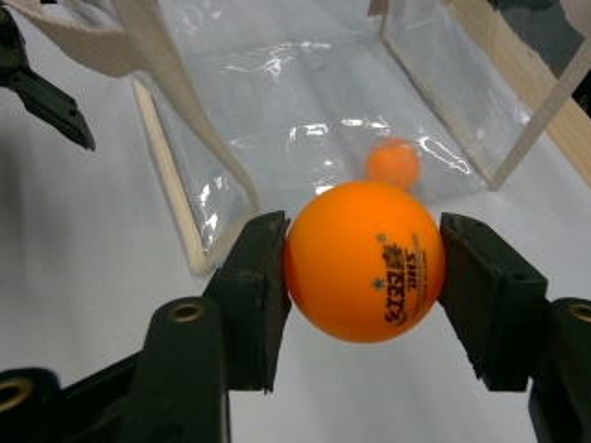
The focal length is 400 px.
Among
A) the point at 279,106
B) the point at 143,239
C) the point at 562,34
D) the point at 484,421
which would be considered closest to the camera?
the point at 562,34

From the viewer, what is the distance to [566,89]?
0.695 ft

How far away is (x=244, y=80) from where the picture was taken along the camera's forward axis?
354mm

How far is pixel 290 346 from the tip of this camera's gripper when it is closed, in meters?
0.151

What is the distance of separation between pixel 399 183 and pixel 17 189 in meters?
0.259

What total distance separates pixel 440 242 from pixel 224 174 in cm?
23.2

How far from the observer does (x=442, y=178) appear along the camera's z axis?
1.051 ft

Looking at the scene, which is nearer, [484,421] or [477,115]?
[484,421]

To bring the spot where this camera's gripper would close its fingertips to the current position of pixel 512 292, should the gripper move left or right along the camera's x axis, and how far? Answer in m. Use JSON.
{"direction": "right", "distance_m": 0.019}

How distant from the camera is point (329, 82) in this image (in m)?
0.364

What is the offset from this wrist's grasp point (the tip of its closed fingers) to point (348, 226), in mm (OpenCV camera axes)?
(-8, -5, -32)

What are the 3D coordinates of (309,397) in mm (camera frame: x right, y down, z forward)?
(8, 101, 230)

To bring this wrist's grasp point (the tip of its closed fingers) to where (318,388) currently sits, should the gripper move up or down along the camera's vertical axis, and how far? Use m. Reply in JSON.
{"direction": "down", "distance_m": 0.091}

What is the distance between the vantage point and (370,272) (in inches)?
2.99

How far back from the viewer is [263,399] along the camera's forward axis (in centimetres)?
22.8

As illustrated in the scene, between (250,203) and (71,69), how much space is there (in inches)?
9.33

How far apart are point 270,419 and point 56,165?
224 millimetres

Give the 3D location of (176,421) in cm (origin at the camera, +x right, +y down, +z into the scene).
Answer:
(-1.4, 2.3, 4.8)

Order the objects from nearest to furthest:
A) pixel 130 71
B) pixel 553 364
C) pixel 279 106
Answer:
pixel 553 364, pixel 130 71, pixel 279 106

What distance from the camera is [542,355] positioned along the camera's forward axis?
66mm

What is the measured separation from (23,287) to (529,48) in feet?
1.100

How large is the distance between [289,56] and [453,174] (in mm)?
186

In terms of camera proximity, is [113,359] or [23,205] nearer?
[113,359]

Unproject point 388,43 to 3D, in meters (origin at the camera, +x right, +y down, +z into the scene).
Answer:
(0.095, -0.181, 0.399)

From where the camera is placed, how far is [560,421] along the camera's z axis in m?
0.058

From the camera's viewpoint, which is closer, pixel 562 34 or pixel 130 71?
pixel 130 71

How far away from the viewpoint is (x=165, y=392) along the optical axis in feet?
0.171
